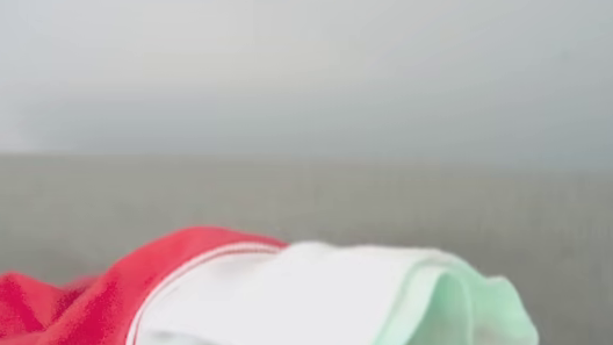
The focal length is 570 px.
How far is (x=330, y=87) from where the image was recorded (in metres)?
0.66

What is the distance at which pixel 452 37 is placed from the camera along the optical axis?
0.57m

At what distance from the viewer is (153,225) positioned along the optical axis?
498 mm

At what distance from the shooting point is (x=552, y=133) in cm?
64.9

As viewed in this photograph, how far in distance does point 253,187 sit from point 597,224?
26.8 centimetres

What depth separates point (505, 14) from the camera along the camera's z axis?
1.762 ft

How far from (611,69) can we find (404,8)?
208 mm

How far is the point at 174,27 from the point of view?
62.6 cm

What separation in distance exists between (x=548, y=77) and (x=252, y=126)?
34.8 centimetres

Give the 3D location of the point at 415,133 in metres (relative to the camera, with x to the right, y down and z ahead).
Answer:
(0.128, -0.046, 0.692)

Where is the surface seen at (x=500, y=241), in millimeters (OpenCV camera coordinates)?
(138, 50, 413)

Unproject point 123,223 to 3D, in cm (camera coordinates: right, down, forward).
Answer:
(-16.4, 4.7, 51.1)

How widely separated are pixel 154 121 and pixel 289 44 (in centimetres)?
24.3

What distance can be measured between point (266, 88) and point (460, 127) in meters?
0.23

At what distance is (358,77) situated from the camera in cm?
63.6

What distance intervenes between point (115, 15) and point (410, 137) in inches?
14.33

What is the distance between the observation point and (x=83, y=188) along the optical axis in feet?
1.82

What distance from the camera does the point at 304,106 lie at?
0.69 metres
